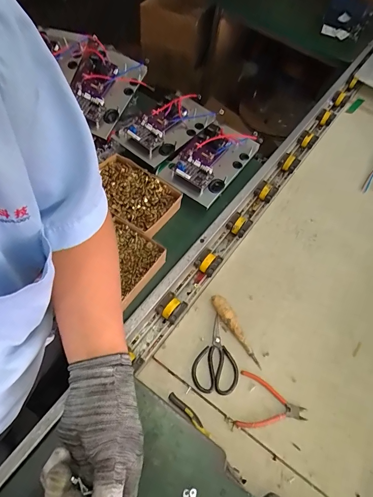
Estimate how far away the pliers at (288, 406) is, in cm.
64.0
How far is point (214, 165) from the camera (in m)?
0.768
